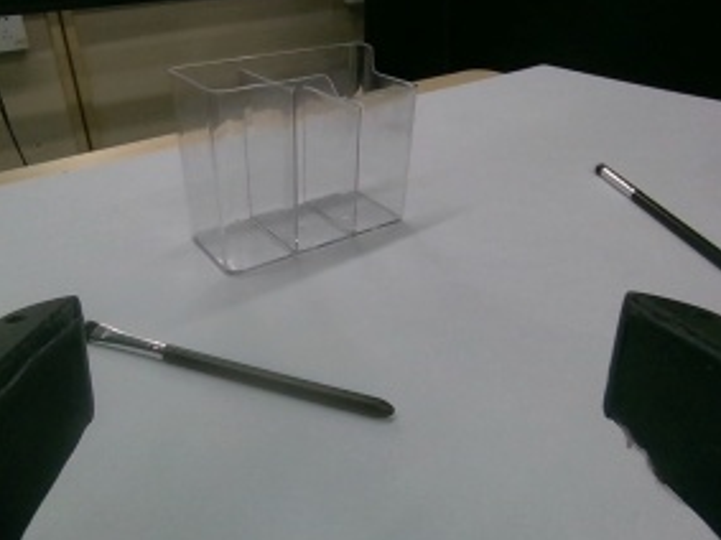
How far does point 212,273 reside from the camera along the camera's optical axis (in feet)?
0.981

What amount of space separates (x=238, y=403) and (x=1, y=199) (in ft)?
0.897

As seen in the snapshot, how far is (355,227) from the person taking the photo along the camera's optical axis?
33.6 centimetres

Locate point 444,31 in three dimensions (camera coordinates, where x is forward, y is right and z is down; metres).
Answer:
(1.581, 0.228, -0.663)

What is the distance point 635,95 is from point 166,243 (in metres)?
0.534

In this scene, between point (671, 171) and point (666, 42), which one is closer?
point (671, 171)

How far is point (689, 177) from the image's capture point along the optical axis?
0.439 meters

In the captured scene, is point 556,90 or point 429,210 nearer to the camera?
point 429,210

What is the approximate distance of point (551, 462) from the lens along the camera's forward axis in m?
0.208

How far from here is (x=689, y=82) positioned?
111.7 centimetres

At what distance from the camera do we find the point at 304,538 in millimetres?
174

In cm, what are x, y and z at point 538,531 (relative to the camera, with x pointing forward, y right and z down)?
(18.4, 5.7, 8.4)

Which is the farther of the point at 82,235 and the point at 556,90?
the point at 556,90

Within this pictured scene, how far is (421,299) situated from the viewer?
28.9cm

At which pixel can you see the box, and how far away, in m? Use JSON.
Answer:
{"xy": [299, 154], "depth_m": 0.286}

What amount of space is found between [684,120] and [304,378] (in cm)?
49.2

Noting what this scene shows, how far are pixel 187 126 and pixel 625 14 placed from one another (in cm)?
116.1

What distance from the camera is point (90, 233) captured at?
0.331 meters
